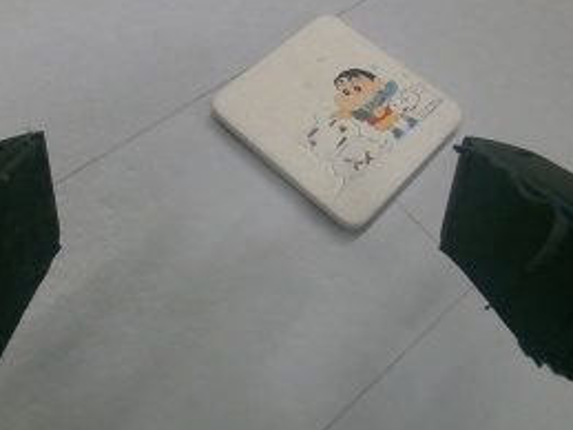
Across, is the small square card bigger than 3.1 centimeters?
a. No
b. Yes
b
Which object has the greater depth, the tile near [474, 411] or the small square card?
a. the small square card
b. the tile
a
